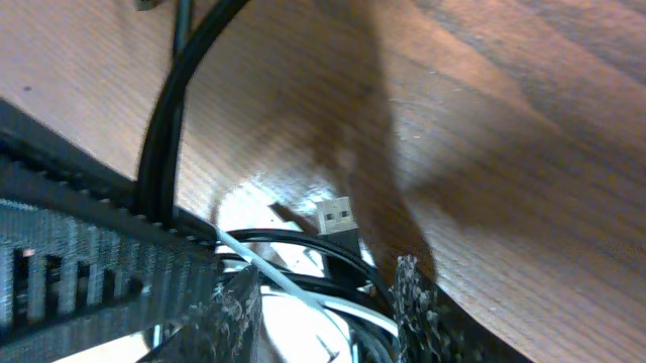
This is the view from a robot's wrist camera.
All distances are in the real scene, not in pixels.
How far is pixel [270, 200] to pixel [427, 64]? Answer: 8.3cm
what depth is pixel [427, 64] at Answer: 11.2cm
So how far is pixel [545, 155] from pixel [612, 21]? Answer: 4.0cm
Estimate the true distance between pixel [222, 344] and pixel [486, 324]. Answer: 9.5cm
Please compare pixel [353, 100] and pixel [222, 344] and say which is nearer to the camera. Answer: pixel [222, 344]
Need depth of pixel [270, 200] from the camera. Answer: 14.5cm
